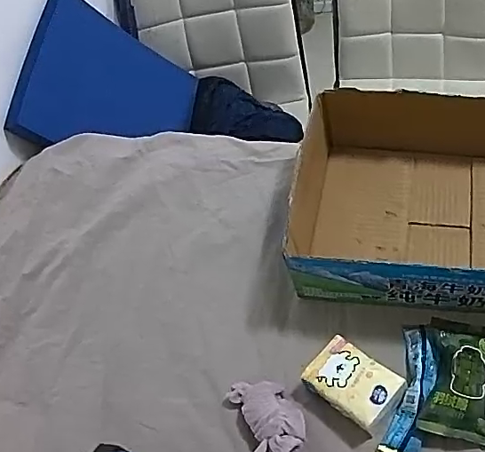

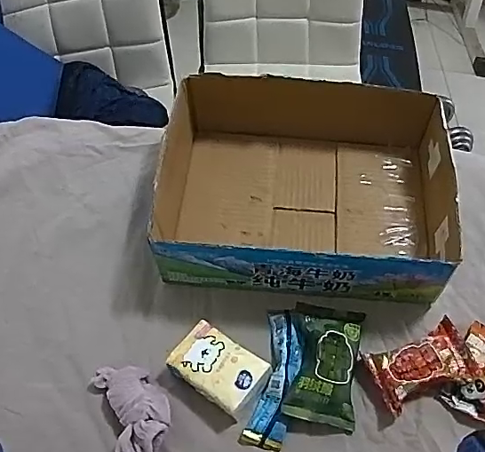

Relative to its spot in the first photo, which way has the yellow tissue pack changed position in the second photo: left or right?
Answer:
left
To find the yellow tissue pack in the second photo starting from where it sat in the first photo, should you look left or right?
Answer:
left
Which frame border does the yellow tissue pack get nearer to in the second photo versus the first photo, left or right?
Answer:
left
